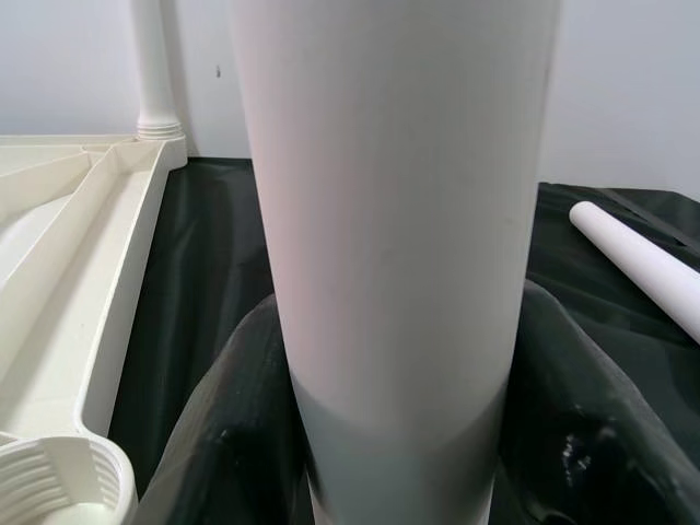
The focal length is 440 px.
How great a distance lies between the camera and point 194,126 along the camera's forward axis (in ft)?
1.795

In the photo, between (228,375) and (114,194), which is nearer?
(228,375)

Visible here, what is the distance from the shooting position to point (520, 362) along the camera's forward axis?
6.3cm

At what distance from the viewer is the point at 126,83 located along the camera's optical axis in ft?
1.705

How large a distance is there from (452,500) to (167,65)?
0.573 metres

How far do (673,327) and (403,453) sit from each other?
29.0 centimetres

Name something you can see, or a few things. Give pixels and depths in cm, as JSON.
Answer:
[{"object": "leg", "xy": [394, 219], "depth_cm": 5.3}]

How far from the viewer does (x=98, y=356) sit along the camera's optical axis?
0.597 feet

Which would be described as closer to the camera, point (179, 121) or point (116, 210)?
point (116, 210)

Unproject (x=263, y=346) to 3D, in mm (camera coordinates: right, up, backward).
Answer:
(-13, -13, -65)

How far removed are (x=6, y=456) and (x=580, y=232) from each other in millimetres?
426

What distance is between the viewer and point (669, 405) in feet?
0.698

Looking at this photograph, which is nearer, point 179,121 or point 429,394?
point 429,394

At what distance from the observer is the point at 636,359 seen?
0.799 ft

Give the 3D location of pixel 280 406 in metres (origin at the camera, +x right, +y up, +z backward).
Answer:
(-0.010, -0.020, -0.060)

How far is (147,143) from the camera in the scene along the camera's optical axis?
50.6 cm

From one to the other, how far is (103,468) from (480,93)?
0.474ft

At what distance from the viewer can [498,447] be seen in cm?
6.8
